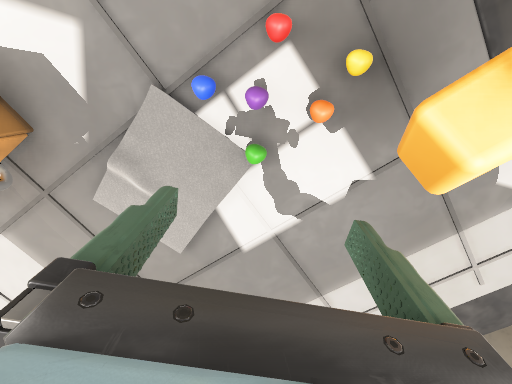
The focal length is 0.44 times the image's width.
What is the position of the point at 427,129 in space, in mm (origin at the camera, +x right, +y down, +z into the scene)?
(87, -32, 120)

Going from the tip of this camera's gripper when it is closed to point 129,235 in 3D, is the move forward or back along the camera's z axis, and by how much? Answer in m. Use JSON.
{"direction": "back", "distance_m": 0.056}

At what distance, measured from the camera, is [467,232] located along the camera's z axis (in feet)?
1.10

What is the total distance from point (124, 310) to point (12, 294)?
1.741 ft

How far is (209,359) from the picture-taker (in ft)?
0.15

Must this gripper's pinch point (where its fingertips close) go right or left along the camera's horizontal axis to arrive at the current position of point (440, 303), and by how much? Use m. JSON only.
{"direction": "right", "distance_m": 0.066}

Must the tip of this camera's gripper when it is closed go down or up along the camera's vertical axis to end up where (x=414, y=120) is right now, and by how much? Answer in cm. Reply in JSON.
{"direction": "up", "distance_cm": 5.4}

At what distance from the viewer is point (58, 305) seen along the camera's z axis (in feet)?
0.17

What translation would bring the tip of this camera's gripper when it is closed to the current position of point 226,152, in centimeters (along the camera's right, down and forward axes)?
(-4.1, -6.3, 13.3)

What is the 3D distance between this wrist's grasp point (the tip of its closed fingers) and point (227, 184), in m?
0.16

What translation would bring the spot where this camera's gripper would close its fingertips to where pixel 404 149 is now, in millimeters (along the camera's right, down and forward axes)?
(93, -44, 7)

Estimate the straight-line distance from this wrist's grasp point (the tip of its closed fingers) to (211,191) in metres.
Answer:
0.17

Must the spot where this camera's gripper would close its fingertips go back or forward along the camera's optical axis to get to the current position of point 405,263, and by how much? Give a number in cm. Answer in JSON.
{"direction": "back", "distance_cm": 3.8}

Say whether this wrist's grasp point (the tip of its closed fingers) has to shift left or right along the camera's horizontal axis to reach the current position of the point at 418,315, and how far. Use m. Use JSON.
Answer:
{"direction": "right", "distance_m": 0.054}

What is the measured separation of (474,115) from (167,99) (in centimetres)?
25.9

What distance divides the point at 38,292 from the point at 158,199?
2.63 inches

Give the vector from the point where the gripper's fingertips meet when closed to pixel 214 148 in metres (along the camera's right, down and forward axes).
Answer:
(-0.055, -0.068, 0.132)

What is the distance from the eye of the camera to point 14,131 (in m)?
0.27

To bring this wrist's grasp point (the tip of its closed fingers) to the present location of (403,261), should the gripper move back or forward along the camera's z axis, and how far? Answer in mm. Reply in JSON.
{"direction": "back", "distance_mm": 37}

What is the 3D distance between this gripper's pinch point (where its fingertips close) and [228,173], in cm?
15.4
